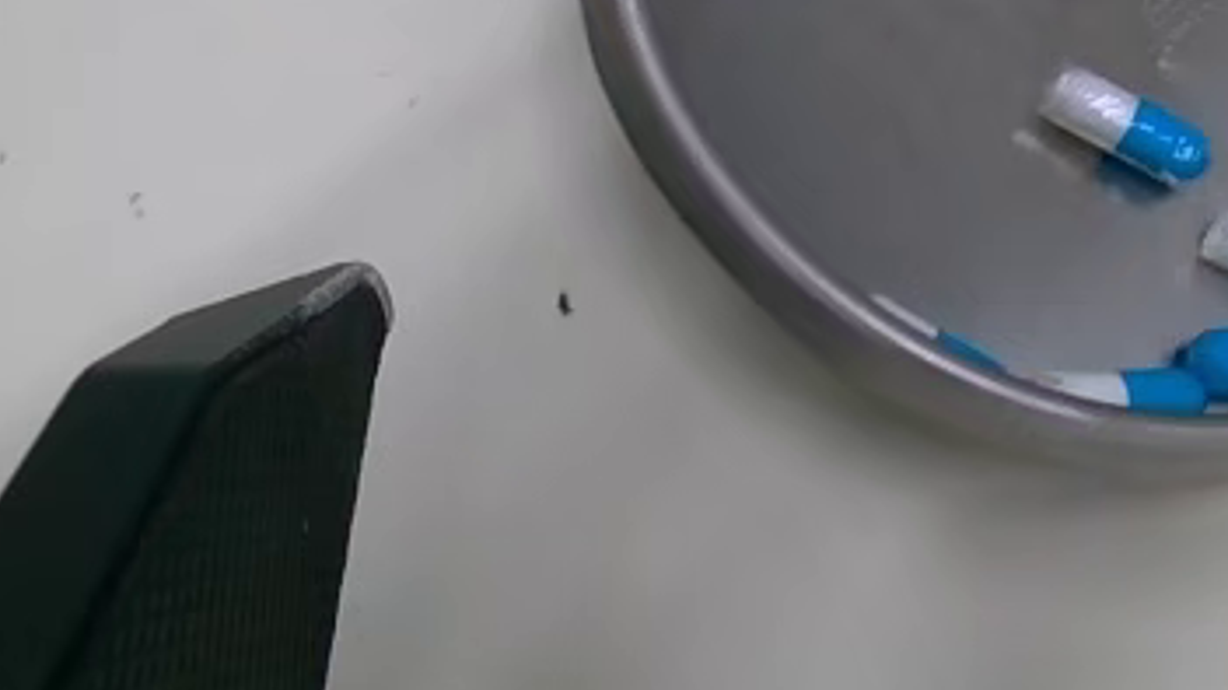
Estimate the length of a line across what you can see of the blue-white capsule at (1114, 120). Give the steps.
Physical span ≈ 2.1 cm
Endpoints: (1049, 88), (1206, 166)
Span in pixels = √((1206 - 1049)² + (166 - 88)²) = 175 px
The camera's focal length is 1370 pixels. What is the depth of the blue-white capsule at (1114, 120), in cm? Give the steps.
Distance = focal length × physical span / span in pixels = 1370 × 2.1 / 175 = 16.4 cm
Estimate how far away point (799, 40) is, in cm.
16.0
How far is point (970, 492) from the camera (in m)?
0.14
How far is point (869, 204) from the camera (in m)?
0.15
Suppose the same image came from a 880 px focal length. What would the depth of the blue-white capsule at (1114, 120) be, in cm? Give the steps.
Distance = focal length × physical span / span in pixels = 880 × 2.1 / 175 = 10.6 cm
